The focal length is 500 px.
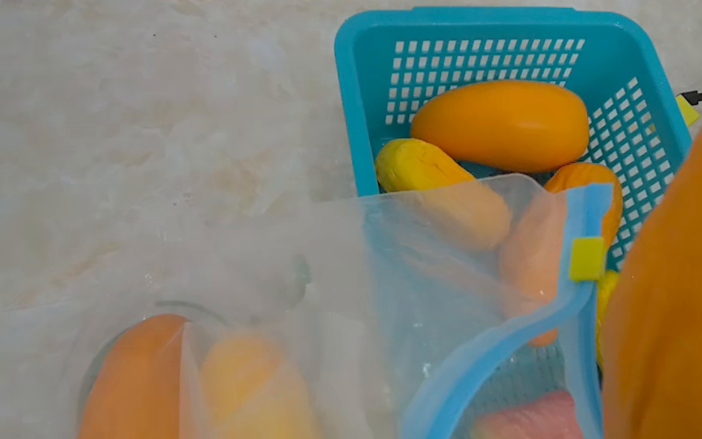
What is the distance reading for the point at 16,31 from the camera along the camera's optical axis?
451 millimetres

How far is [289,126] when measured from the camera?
0.445 meters

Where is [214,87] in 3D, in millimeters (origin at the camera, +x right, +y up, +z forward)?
(-110, 103, 450)

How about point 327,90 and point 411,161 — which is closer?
point 411,161

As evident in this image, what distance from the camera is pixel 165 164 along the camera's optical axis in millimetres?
420

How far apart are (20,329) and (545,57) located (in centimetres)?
43.0

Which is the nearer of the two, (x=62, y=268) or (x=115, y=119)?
(x=62, y=268)

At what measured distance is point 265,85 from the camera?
0.457 meters

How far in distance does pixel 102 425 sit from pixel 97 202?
0.543 ft

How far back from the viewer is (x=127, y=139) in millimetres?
424

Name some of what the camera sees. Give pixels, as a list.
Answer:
- yellow fruit (270, 430)
- yellow slider (586, 259)
- clear zip-top bag (332, 290)

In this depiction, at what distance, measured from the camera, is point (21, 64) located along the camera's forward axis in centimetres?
44.1

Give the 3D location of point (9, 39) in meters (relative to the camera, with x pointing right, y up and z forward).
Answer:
(-0.265, 0.132, 0.448)

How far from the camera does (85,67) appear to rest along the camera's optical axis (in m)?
0.445

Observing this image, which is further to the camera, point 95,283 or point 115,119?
point 115,119

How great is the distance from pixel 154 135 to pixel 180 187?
0.156 feet

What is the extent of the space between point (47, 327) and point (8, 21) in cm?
24.3

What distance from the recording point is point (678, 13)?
1.844 feet
